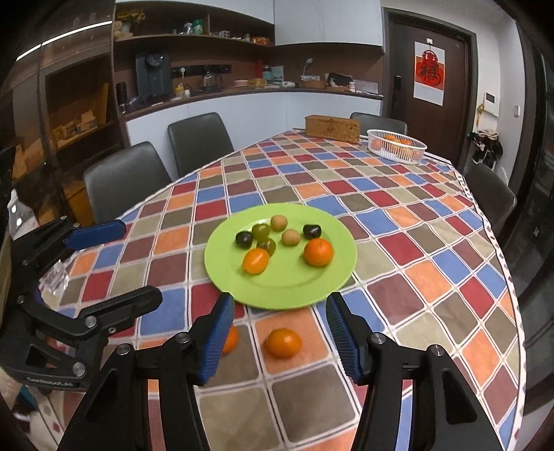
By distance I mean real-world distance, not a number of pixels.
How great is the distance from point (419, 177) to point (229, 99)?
1250 millimetres

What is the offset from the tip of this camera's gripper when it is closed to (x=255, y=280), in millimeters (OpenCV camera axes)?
(-34, 17, 146)

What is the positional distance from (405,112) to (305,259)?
7.517 ft

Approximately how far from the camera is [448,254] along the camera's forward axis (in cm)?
30.1

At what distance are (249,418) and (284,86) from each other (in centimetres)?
231.9

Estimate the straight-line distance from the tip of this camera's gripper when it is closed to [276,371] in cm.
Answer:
11.3

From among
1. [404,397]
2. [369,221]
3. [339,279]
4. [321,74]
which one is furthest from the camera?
[321,74]

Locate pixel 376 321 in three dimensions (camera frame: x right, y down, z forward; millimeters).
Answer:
(116, 99, 224)

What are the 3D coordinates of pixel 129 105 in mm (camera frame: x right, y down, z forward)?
(-744, -657, 699)

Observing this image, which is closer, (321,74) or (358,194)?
(358,194)

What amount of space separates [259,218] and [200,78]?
167.9 centimetres

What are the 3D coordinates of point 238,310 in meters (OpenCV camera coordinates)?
(-0.050, 0.086, 0.246)

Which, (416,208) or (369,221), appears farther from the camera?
(416,208)

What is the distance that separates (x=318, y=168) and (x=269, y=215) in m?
0.300

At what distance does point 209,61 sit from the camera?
1.269 meters

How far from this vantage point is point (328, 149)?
2.454 feet

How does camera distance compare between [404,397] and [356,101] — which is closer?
[404,397]

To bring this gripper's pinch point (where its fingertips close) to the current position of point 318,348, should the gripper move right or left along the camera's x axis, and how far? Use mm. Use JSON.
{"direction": "right", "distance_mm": 40}

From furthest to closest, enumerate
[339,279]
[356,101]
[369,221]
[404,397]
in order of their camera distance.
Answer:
1. [356,101]
2. [369,221]
3. [339,279]
4. [404,397]

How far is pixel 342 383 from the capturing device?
17.3 cm

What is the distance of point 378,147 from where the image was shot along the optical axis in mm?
714

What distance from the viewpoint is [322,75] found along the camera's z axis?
167.6 cm

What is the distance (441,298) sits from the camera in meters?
0.236

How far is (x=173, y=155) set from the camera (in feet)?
3.256

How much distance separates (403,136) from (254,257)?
915 millimetres

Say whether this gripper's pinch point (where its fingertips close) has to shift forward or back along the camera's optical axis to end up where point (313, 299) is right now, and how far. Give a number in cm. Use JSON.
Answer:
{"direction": "forward", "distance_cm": 10.3}

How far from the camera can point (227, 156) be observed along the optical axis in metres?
0.713
